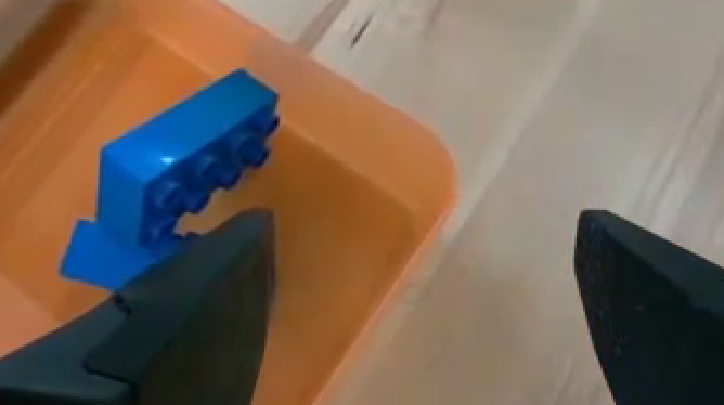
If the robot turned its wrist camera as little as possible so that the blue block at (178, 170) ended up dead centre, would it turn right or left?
Left.
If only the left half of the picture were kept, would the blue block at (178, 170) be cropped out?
No.
